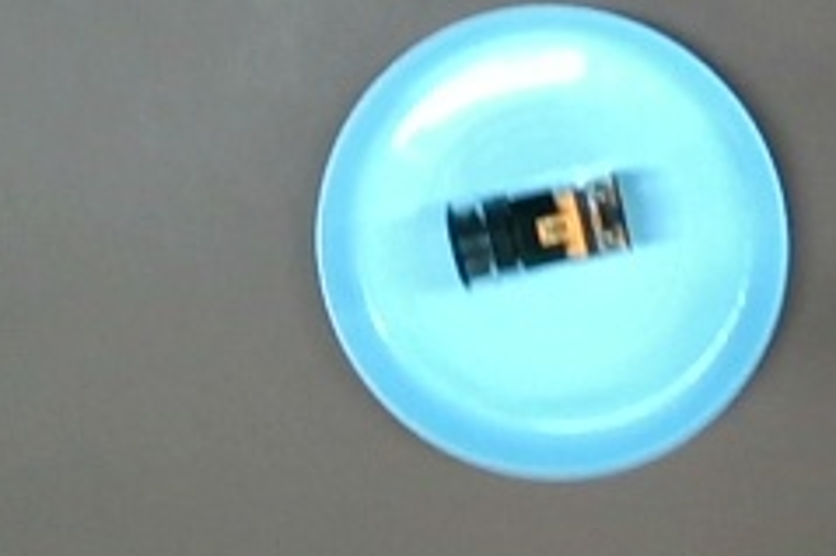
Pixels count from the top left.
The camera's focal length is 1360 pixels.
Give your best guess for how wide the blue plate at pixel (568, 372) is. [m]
The blue plate at pixel (568, 372): about 0.183 m.
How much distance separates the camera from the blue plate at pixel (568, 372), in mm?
That's 547 mm.
